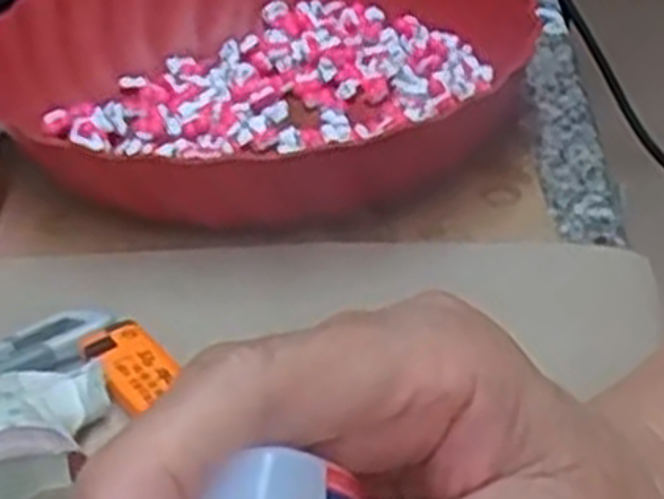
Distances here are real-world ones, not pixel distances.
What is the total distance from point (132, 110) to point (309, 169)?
0.16 m

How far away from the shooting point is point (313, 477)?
178 mm

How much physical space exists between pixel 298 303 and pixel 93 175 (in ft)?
0.30

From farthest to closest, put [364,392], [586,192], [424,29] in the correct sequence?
[424,29] → [586,192] → [364,392]

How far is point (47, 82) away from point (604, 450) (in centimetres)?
44.2

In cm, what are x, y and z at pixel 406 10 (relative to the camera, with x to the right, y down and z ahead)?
(4.0, -12.4, 61.1)

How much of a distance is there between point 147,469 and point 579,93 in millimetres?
451

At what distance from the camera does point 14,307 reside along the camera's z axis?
0.46 meters

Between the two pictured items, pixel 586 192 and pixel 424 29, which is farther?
pixel 424 29

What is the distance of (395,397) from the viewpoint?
0.18 metres

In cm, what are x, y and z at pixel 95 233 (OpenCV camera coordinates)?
(-9.7, -0.5, 48.6)

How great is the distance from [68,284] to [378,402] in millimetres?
308

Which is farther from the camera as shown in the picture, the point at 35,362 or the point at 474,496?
the point at 35,362

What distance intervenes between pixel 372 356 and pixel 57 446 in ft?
0.60

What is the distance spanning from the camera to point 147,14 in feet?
2.03

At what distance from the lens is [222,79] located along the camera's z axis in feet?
1.90

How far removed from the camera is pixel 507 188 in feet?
1.64

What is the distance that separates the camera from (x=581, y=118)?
55.3 cm

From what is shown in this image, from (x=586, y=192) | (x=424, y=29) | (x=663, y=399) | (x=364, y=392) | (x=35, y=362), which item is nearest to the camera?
(x=364, y=392)

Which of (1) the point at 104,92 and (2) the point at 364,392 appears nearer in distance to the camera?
(2) the point at 364,392

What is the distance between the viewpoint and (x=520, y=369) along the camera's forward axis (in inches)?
7.90

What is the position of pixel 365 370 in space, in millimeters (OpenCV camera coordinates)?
(5, 20, 183)

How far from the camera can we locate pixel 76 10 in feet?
1.96
